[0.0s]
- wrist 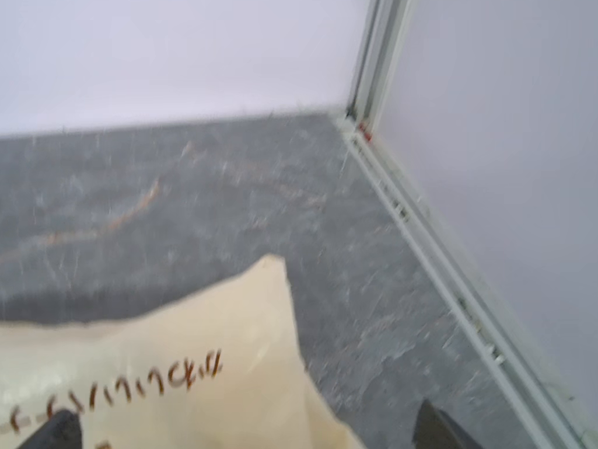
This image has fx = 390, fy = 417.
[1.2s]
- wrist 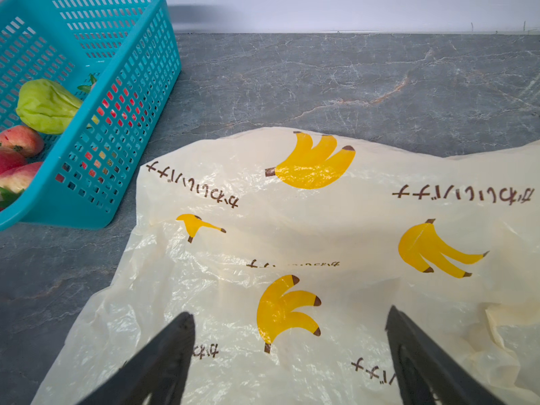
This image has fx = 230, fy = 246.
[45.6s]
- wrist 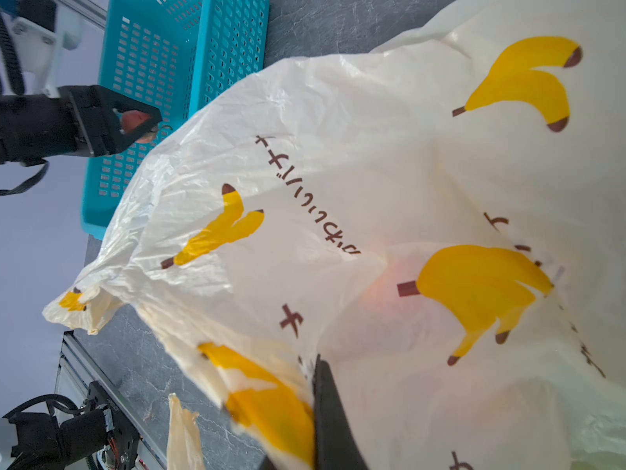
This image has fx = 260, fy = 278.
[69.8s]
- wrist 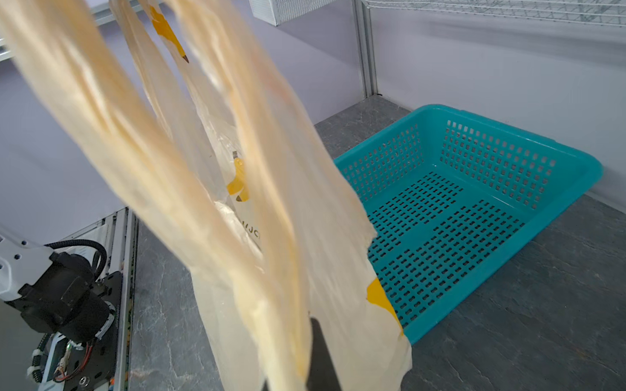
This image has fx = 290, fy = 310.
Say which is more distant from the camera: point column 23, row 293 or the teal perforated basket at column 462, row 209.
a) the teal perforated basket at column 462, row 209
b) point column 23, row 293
a

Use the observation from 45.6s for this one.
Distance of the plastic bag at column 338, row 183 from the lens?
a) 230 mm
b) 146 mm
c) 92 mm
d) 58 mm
b

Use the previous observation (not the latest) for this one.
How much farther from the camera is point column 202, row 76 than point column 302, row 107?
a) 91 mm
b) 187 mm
a

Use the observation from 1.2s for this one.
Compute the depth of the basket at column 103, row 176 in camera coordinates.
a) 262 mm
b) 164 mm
a

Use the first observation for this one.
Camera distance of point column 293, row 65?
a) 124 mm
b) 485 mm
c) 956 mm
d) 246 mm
b

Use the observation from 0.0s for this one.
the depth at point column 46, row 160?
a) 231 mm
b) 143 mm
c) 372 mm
c

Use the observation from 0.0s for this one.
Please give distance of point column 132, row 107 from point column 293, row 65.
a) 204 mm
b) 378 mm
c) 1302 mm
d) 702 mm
a

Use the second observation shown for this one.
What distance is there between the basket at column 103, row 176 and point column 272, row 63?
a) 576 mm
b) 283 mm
b

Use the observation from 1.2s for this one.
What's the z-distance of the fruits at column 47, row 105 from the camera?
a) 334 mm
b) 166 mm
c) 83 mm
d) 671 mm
a

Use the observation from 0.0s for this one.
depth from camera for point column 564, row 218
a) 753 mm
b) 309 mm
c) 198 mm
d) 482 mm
b

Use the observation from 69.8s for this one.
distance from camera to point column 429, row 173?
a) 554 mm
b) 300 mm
a

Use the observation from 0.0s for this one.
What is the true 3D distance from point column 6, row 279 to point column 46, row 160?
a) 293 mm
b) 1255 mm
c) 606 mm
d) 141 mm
d

